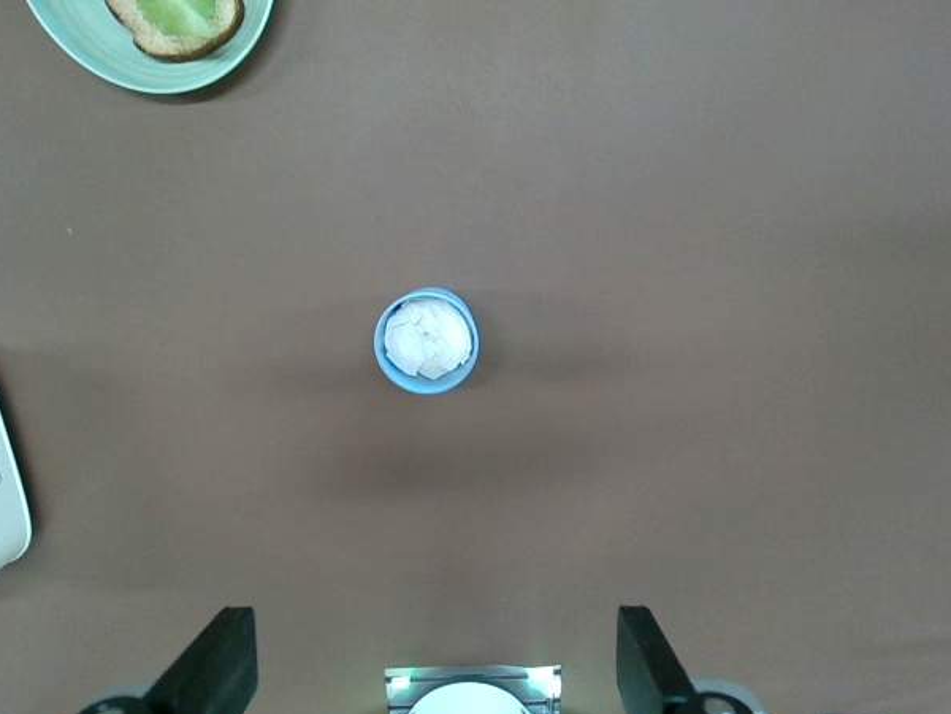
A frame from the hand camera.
up/down in my cam frame to face the blue cup near (417, 384) up
Is the blue cup near (417, 384) located on the left relative to the gripper in this image? yes
Moving forward 100 mm along where it's aimed, does the hand stay short of the blue cup near (417, 384)? yes
